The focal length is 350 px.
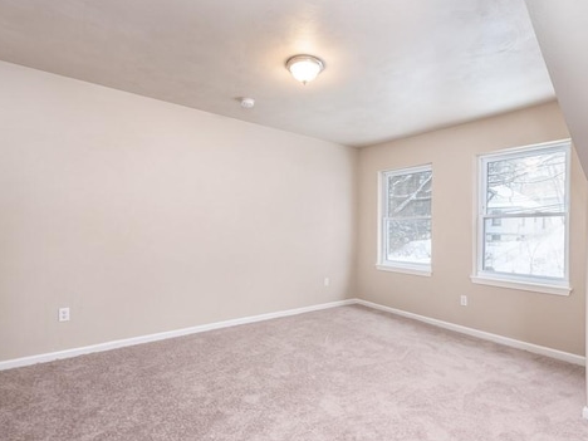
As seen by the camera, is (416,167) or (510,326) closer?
(510,326)

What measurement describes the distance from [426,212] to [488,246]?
0.90 metres

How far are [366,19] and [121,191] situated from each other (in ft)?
8.64

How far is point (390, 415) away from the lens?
6.95ft

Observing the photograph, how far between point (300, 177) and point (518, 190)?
102 inches

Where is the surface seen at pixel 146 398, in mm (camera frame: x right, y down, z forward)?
(-1012, 1234, 2357)

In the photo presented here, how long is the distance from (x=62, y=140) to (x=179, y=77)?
117cm

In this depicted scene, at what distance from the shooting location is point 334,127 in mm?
4381

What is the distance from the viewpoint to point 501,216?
3.69 meters

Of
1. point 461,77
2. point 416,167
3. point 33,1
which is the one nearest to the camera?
point 33,1

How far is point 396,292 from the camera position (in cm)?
475

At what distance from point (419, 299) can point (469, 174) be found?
1687 millimetres

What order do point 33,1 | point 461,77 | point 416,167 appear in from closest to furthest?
point 33,1 < point 461,77 < point 416,167

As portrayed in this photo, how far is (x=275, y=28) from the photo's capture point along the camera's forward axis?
90.1 inches

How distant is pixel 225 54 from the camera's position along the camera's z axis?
2.65 meters

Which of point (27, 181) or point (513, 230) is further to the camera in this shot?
point (513, 230)

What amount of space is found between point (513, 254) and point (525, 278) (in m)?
0.28

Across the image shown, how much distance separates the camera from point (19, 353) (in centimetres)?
291

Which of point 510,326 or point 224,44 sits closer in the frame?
point 224,44

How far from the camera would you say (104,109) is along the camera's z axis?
3351 mm

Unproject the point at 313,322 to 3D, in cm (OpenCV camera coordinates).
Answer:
(25, 128, 426)

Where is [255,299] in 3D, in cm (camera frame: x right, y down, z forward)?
(-47, 101, 433)

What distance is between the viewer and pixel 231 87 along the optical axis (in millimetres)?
3239
